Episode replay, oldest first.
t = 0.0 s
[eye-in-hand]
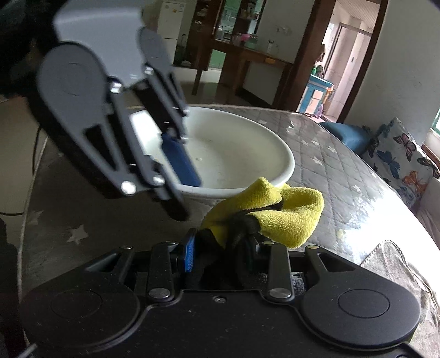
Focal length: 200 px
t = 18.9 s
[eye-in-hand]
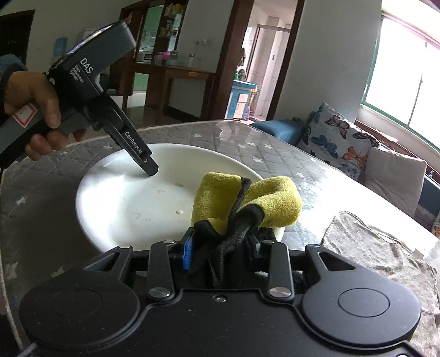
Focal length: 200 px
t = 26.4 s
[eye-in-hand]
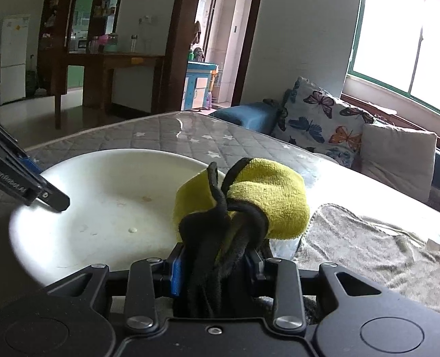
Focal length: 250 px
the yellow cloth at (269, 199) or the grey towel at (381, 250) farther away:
The grey towel
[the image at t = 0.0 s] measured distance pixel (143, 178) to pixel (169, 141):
50 mm
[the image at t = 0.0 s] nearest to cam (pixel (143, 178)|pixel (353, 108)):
Pixel (143, 178)
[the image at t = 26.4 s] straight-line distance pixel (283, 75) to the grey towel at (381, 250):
1782 mm
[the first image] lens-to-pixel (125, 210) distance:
193 mm
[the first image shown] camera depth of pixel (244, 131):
235 mm
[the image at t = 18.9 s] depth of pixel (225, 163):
297 mm
